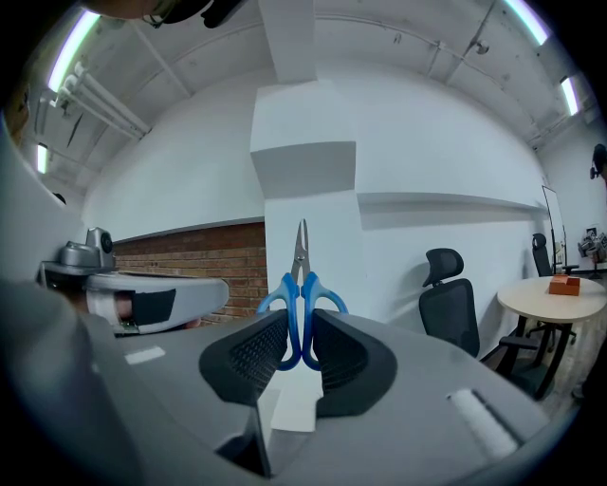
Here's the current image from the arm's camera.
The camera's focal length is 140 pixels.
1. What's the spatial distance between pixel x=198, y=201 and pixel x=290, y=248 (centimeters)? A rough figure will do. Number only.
62
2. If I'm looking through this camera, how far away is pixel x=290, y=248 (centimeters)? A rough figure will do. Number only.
59
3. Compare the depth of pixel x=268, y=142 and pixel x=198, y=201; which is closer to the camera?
pixel x=268, y=142
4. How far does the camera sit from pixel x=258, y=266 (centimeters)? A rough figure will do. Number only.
78
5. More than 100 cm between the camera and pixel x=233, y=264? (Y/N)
N
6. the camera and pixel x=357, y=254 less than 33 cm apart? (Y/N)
N
